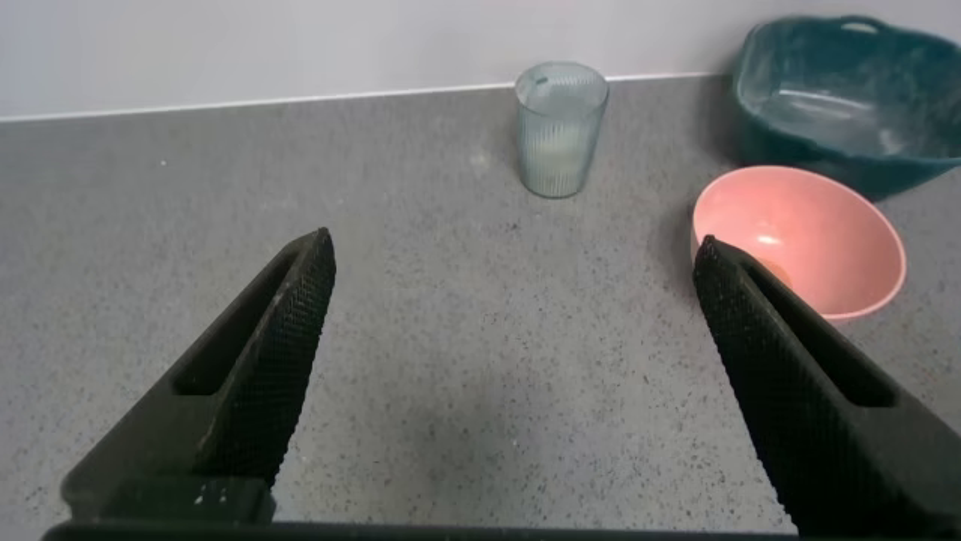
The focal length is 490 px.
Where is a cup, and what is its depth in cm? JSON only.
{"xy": [560, 128], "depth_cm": 41.8}
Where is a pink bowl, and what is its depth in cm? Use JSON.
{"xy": [798, 259], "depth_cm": 41.6}
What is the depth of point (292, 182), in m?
0.543
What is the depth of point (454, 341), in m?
0.412
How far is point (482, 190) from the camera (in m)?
0.515
